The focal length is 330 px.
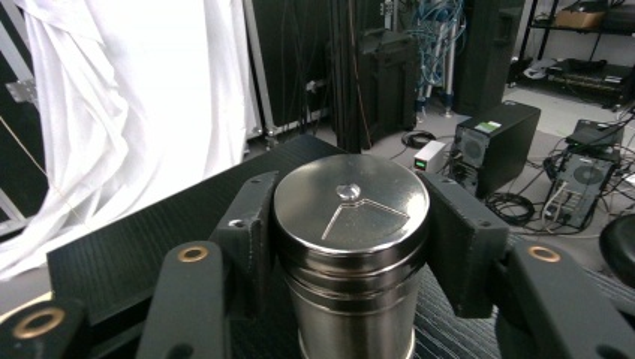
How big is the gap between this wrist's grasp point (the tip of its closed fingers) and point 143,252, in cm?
13.6

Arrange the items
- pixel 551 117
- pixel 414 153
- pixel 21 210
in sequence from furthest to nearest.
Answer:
pixel 551 117 > pixel 414 153 > pixel 21 210

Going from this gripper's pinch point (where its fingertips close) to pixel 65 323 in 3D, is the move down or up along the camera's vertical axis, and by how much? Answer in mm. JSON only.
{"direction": "down", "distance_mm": 17}

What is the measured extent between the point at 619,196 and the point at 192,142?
2.051 meters

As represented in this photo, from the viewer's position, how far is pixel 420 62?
1.976 metres

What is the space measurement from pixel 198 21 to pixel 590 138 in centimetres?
168.9

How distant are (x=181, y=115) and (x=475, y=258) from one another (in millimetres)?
1704

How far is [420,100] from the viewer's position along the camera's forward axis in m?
2.182

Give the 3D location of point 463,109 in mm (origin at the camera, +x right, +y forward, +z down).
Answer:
(1010, 2242, -474)

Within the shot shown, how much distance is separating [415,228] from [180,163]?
1740mm

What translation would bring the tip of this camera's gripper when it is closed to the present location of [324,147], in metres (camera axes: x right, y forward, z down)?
(-0.003, 0.158, -0.032)

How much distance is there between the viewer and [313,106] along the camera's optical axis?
2.089 meters

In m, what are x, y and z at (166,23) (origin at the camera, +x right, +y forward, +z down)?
(-0.661, 1.422, -0.684)

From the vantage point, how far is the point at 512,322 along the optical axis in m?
0.063

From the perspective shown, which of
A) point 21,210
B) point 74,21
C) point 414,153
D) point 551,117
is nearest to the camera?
point 74,21

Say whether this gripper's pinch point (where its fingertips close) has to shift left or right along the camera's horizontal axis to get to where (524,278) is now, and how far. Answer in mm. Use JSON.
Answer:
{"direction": "right", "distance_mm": 29}

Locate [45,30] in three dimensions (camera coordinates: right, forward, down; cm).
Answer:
(-100.6, 119.7, -54.8)

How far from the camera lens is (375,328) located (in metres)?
0.074

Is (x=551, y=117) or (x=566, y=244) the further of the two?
(x=551, y=117)

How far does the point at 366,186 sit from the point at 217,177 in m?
0.187

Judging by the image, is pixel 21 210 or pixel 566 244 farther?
pixel 21 210

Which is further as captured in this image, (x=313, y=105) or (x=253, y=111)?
(x=313, y=105)

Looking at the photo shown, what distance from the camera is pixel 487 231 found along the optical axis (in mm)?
68

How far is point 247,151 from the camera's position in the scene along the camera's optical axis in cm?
194.9

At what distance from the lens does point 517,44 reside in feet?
8.639

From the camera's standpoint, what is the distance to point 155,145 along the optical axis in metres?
1.606

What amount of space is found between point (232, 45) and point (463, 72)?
4.877ft
